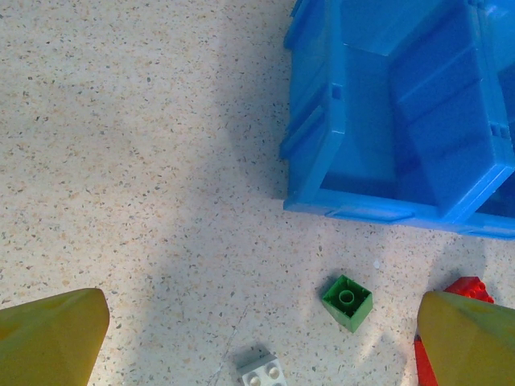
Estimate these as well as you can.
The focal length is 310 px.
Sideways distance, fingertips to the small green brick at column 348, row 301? Just about 78mm right.
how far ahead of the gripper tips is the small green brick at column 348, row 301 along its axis Approximately 140mm.
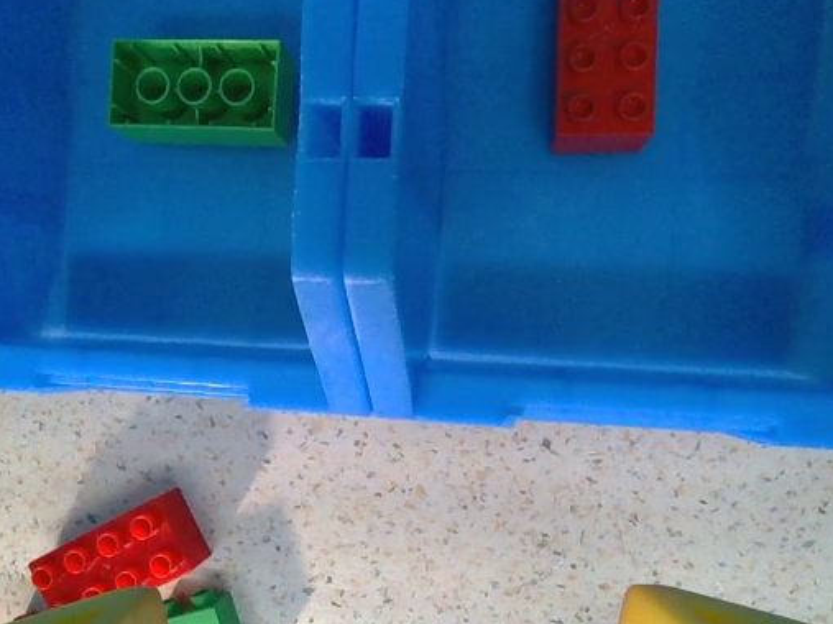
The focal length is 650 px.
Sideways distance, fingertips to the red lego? Just about 71mm right.
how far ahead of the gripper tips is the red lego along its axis Approximately 165mm.
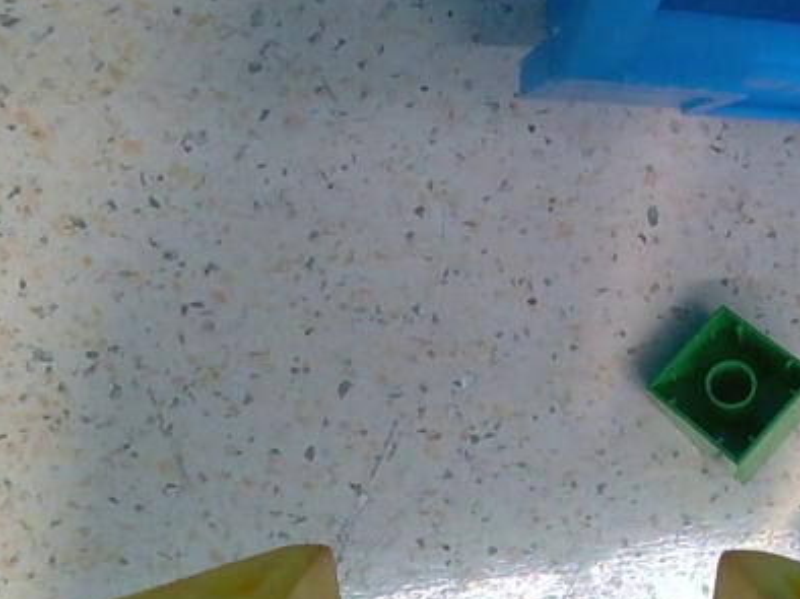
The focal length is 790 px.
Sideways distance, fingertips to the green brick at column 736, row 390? Just about 56mm right.
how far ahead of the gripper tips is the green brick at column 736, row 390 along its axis Approximately 111mm.
